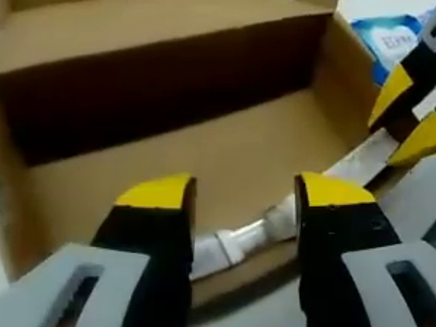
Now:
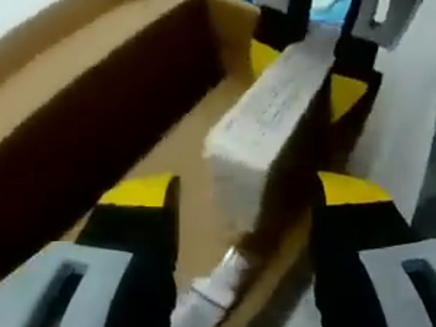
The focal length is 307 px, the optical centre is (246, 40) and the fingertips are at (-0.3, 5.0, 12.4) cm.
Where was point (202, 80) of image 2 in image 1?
[287, 83]
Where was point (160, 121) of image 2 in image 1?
[231, 101]
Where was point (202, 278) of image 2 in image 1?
[227, 230]
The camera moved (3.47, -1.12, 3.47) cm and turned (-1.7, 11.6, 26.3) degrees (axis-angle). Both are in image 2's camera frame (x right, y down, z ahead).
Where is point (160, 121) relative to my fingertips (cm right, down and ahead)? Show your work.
Same point in image 1: (231, 101)
Lens distortion: too large to triangulate
Depth by eye ~ 24.0 cm
Right of the camera ~ -7.1 cm
Down from the camera ~ 6.7 cm
From the fingertips = (right, down, depth) - fingertips = (-7.1, 6.7, 24.0) - (-0.3, 5.0, 12.4) = (-6.8, 1.7, 11.6) cm
Between the fingers? no
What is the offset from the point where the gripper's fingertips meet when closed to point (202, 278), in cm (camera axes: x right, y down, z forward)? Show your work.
Same point in image 1: (227, 230)
Lens distortion: too large to triangulate
Depth by eye ~ 14.1 cm
Right of the camera ~ -2.6 cm
Down from the camera ~ 14.2 cm
From the fingertips = (right, down, depth) - fingertips = (-2.6, 14.2, 14.1) - (-0.3, 5.0, 12.4) = (-2.3, 9.2, 1.7) cm
Between the fingers? no
